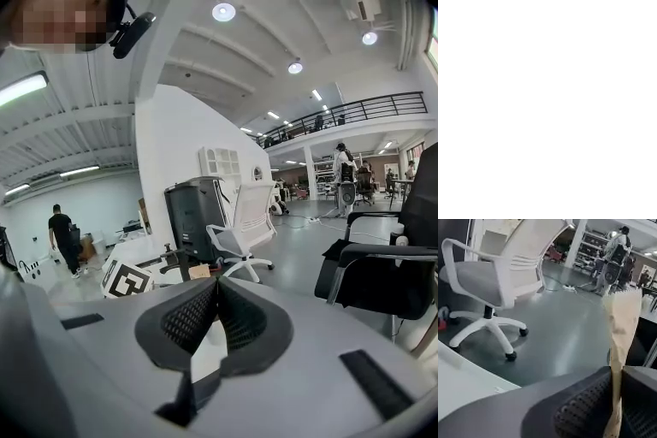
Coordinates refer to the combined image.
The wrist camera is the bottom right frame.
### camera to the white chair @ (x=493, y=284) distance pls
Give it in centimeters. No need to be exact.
I'd estimate 70 centimeters.

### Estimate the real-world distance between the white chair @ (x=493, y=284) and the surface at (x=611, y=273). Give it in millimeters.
I get 2436 millimeters.

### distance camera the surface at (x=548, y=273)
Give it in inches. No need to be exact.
About 147 inches from the camera.

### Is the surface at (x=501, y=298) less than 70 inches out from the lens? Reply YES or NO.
YES

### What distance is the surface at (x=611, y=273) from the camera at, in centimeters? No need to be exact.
The camera is 256 centimeters from the surface at (x=611, y=273).

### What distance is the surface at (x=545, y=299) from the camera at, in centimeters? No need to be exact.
The depth is 209 centimeters.

